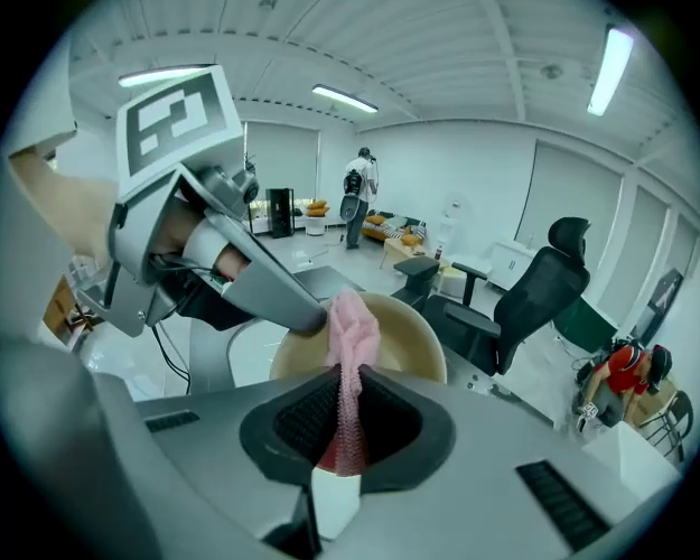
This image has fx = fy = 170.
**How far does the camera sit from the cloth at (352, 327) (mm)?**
115 mm

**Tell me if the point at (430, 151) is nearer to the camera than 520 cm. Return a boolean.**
true

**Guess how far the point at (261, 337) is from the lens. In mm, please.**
357 mm

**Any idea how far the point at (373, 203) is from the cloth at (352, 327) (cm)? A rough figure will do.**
430 cm

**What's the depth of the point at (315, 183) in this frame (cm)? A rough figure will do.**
378 cm

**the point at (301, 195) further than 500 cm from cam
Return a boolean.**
false

